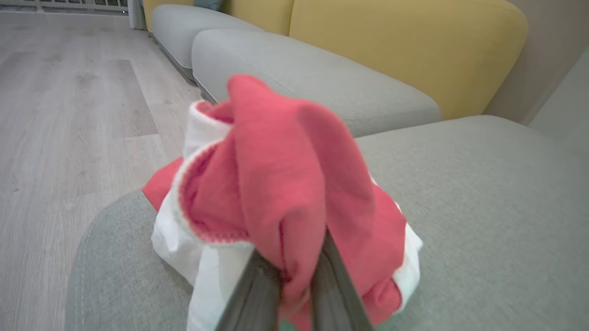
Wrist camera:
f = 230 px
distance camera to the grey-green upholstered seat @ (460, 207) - 27.1 cm.
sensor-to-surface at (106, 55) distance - 178.2 cm.
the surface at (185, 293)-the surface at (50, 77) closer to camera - The surface at (185, 293).
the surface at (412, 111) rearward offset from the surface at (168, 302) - 51.1 cm.
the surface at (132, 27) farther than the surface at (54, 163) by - 200.6 cm.
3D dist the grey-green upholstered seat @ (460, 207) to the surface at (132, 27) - 374.5 cm.
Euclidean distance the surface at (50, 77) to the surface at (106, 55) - 59.3 cm.
